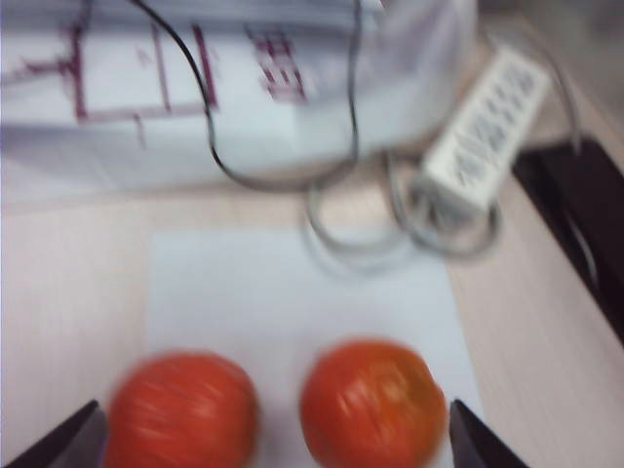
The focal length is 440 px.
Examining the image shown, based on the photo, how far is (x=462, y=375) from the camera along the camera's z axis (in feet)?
0.979

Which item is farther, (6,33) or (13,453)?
(6,33)

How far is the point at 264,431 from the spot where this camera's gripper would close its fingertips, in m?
0.182

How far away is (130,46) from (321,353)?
0.263 metres

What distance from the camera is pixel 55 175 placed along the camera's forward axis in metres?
0.298

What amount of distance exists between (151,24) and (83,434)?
338 millimetres

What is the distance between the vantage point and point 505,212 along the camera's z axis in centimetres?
37.2

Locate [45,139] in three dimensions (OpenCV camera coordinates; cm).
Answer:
(-18.1, -6.2, 29.7)

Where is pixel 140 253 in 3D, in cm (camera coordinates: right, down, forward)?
(-11.6, 1.4, 29.2)

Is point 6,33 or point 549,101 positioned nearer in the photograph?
point 6,33

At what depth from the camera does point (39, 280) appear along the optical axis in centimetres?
27.1

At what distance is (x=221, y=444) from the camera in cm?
19.0

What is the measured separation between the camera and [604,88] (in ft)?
1.488

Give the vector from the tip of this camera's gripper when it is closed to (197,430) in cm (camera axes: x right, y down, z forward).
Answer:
(-4.2, 4.7, 9.4)

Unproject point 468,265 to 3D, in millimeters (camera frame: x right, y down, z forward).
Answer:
(115, 25, 340)

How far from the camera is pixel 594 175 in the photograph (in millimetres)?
402

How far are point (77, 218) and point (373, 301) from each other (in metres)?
0.206

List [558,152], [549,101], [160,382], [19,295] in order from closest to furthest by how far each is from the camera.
[160,382], [19,295], [558,152], [549,101]

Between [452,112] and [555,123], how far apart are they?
139 mm

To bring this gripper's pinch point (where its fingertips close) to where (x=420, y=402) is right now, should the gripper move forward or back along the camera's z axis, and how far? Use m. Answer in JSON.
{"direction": "forward", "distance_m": 0.111}

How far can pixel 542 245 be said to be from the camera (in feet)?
1.194

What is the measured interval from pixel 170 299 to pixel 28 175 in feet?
0.420

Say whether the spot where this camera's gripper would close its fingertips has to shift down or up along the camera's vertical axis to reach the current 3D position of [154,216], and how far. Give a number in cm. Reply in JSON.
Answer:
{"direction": "up", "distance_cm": 4.8}

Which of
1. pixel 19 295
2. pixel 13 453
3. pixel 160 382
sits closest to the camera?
pixel 160 382

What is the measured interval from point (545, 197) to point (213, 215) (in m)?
0.278

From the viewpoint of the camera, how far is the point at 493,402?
29.5cm

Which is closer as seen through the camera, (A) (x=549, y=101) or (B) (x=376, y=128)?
(B) (x=376, y=128)
